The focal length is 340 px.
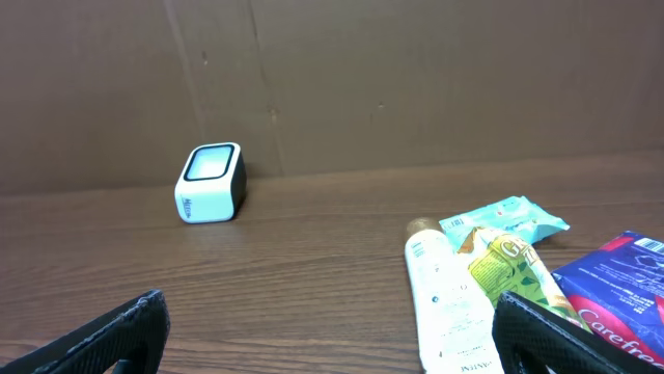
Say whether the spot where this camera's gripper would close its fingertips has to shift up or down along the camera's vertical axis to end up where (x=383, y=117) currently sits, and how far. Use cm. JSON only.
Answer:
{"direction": "up", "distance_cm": 15.4}

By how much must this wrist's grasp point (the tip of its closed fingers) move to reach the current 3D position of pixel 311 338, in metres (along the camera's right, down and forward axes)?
(-0.016, 0.105, 0.213)

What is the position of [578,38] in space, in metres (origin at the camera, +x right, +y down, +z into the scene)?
(0.384, -0.225, 0.512)

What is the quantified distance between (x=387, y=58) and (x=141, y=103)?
46.4cm

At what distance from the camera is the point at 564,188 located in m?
0.487

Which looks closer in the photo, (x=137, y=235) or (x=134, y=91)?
(x=137, y=235)

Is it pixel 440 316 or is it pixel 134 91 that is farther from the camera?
pixel 134 91

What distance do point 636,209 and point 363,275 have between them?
1.175ft

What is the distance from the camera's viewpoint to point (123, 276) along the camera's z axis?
42.7 centimetres

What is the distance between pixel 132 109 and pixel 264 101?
0.865 feet

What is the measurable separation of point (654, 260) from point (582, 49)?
395 mm

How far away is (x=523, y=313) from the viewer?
8.0 centimetres

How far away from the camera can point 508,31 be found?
0.519m

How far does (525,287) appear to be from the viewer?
10.42 inches

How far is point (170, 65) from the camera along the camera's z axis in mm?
600

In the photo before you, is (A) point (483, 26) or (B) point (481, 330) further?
(A) point (483, 26)

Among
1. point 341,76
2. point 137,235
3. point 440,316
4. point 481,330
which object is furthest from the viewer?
point 341,76

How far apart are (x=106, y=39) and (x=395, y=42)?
0.508 metres

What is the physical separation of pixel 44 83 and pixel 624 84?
1.026 metres

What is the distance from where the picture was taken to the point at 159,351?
91 mm

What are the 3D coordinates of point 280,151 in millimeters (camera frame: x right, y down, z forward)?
(-92, -65, 645)

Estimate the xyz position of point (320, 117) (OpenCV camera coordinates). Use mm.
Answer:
(-16, -122, 610)

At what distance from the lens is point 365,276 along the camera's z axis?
0.371 metres

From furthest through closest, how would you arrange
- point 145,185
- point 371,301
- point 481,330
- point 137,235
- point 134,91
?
point 145,185 > point 134,91 > point 137,235 > point 371,301 > point 481,330

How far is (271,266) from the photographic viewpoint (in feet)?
1.343

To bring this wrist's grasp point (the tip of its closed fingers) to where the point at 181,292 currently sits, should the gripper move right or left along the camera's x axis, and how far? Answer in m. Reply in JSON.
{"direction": "left", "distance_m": 0.171}

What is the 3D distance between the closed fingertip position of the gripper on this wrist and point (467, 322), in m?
0.206
